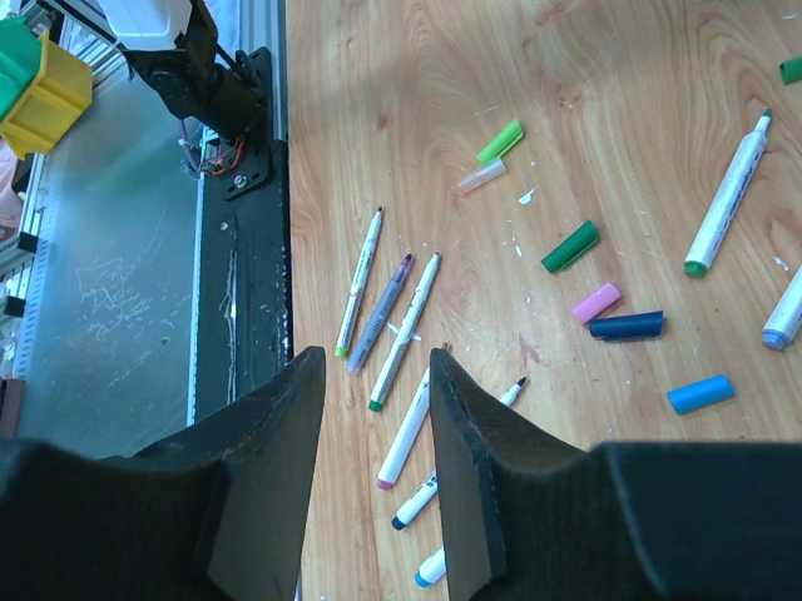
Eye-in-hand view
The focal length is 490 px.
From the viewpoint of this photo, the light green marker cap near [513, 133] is 374 millimeters away.
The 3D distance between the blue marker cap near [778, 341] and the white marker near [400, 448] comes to 234 millimeters.
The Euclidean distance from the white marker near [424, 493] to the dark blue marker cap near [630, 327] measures 170 millimeters.
